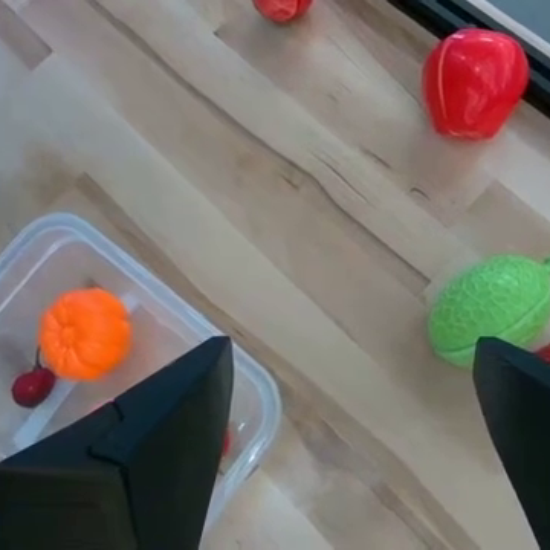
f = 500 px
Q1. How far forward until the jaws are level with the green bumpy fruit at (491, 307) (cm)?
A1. 13.1 centimetres

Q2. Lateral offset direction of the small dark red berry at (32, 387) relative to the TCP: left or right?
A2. Left

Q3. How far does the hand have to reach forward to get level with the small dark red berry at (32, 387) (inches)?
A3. 6.0 inches

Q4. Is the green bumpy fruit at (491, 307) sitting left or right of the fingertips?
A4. Right

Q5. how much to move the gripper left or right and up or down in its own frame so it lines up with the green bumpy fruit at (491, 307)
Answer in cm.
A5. 7.4 centimetres to the right / 4.7 centimetres down

